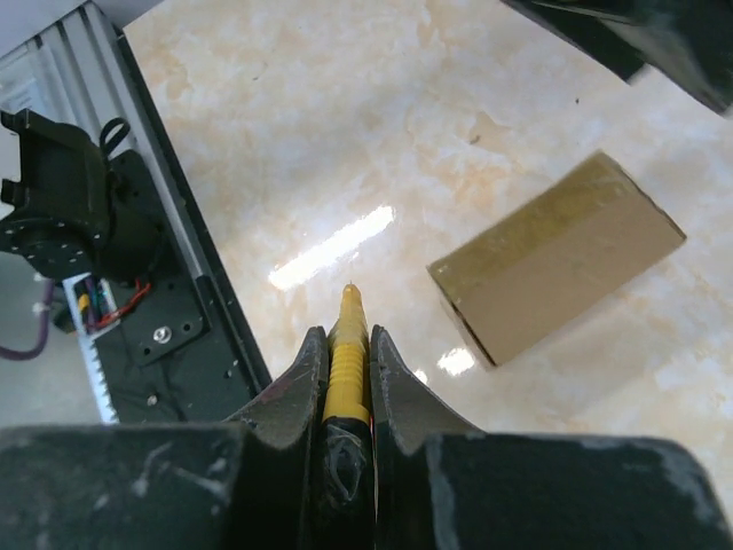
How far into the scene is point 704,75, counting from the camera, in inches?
~6.0 inches
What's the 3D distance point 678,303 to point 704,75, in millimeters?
~195 millimeters
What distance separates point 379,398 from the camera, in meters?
~0.090 meters
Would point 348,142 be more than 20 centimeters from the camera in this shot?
yes
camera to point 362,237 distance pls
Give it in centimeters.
~36.1 centimeters
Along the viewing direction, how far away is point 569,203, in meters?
~0.230 meters
